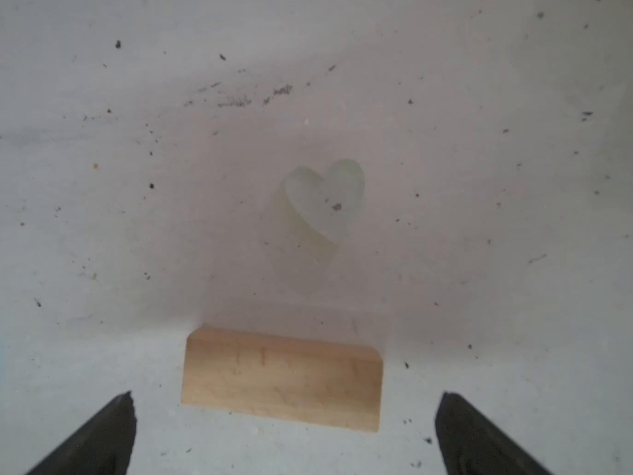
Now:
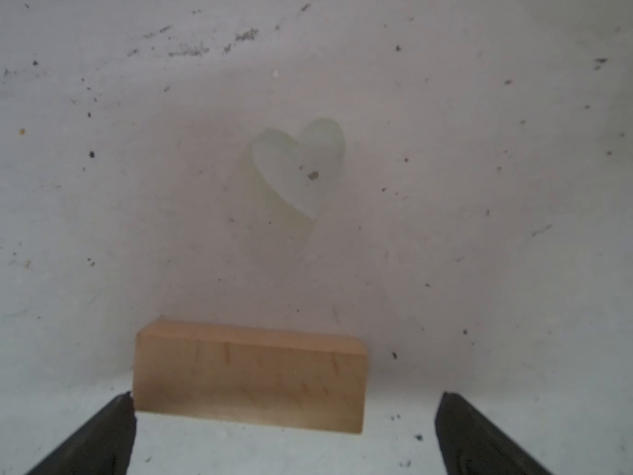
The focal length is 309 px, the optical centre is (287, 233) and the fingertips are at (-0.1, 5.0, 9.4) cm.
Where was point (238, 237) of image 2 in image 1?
[272, 258]
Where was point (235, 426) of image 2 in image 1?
[266, 422]
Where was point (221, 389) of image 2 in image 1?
[257, 388]
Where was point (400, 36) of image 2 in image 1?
[412, 91]
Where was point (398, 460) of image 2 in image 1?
[410, 460]
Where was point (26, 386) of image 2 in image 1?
[87, 381]
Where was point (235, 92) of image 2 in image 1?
[272, 136]
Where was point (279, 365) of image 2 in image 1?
[306, 368]
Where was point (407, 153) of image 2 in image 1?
[418, 189]
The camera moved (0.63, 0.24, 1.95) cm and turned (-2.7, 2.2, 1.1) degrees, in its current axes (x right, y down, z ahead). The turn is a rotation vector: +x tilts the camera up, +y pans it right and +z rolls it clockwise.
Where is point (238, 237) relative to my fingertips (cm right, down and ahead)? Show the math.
Same point in image 1: (272, 258)
Lens distortion: small
Corrected for the turn = (272, 258) rotated by (2.7, -2.2, -1.1) degrees = (260, 244)
Disparity in x = 260 - 238 = 22 px
Pixels from centre = 260 - 287 = -27 px
Depth = (focal length · move right - pixels from centre · move ahead) / disparity = (309 · 0.63 - (-27) · 1.95) / 22 = (194.67 - (-52.65)) / 22 = 247.32 / 22 = 11.2 cm
Right of the camera = (x - centre x) · depth / focal length = (238 - 287) · 11.2 / 309 = -1.8 cm
Down from the camera = (y - centre y) · depth / focal length = (237 - 233) · 11.2 / 309 = 0.1 cm
Offset = (right, down, depth) - fingertips = (-1.8, 0.1, 11.2) - (-0.1, 5.0, 9.4) = (-1.7, -4.9, 1.8) cm
If I closed now, would that point be between the fingertips? no
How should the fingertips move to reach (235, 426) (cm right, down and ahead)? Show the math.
Same point in image 1: (266, 422)
Lens distortion: small
Corrected for the turn = (266, 422) rotated by (2.7, -2.2, -1.1) degrees = (258, 404)
Disparity in x = 258 - 235 = 23 px
Pixels from centre = 258 - 287 = -29 px
Depth = (focal length · move right - pixels from centre · move ahead) / disparity = (309 · 0.63 - (-29) · 1.95) / 23 = (194.67 - (-56.55)) / 23 = 251.22 / 23 = 10.9 cm
Right of the camera ≈ -1.8 cm
Down from the camera ≈ 6.3 cm
Offset = (right, down, depth) - fingertips = (-1.8, 6.3, 10.9) - (-0.1, 5.0, 9.4) = (-1.7, 1.3, 1.5) cm
If I closed now, would that point be between the fingertips? no
